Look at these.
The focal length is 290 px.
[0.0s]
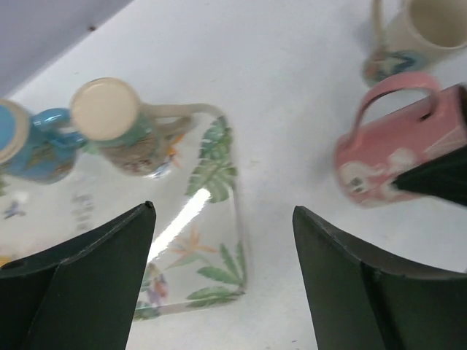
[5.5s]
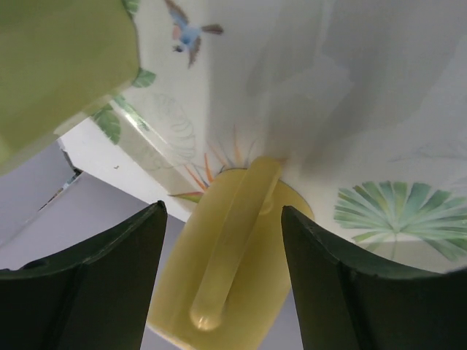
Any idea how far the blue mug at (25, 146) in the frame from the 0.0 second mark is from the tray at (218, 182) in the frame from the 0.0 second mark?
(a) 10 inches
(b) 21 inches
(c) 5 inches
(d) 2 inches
a

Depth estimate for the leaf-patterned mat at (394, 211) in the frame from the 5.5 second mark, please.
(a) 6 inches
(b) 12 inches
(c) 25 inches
a

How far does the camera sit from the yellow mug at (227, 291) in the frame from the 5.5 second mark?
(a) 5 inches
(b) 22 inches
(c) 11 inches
a

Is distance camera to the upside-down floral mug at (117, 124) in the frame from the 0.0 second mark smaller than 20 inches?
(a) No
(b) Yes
b

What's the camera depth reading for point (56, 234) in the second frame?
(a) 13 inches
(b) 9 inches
a

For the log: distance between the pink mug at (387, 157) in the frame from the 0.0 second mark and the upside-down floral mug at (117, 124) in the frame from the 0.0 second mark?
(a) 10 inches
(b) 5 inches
a

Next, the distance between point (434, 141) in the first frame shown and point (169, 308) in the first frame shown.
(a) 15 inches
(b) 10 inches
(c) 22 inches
a

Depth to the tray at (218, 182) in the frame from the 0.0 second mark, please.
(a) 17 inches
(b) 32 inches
a

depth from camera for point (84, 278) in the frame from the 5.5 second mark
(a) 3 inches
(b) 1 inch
a

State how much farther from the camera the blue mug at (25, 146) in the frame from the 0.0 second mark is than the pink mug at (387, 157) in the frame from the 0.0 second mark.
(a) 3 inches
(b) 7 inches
a

